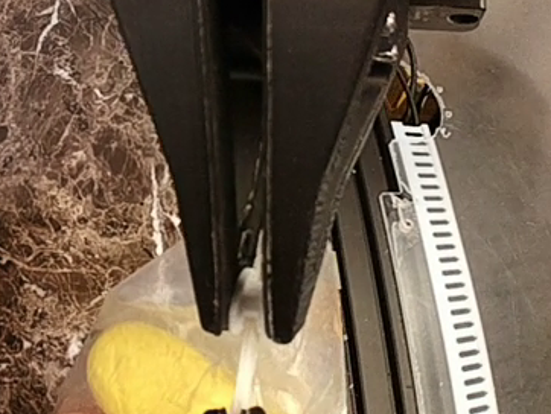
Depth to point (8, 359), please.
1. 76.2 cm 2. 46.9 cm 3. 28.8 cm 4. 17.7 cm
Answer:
3
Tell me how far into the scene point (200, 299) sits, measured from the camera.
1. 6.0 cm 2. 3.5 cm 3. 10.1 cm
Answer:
3
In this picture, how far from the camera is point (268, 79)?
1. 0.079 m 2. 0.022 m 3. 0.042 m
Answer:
1
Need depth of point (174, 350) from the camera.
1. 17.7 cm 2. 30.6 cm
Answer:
1
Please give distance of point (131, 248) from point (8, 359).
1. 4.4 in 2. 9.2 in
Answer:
1
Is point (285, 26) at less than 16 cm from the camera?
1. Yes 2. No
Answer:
1
